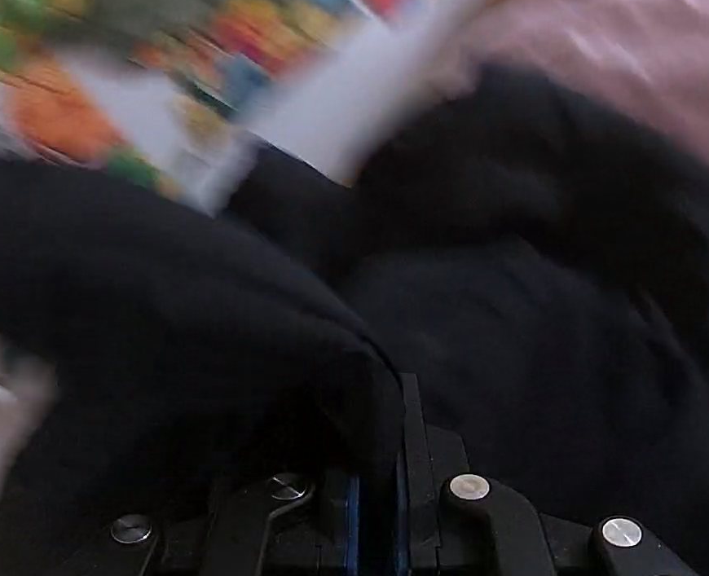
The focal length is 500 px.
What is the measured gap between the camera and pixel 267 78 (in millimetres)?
422

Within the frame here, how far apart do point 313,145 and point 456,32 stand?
22.9 cm

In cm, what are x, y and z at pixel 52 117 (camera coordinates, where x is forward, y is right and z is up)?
(32.6, -23.8, 12.8)

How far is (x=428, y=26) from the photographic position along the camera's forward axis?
497 mm

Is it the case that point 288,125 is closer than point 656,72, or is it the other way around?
point 656,72

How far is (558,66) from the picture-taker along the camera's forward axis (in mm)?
347

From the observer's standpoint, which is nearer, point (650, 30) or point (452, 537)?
point (452, 537)

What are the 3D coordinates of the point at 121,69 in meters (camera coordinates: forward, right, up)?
(0.348, -0.191, 0.173)

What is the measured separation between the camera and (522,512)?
0.07m

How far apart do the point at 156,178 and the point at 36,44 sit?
0.16m

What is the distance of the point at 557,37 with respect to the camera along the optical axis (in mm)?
355

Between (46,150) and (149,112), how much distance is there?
0.302 feet

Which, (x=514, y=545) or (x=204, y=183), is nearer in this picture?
(x=514, y=545)

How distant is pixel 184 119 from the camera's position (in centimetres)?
39.0

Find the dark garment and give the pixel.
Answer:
(141, 278)

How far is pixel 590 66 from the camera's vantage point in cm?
32.4

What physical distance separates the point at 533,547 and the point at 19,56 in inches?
16.81

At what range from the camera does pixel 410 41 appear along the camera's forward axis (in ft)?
1.60
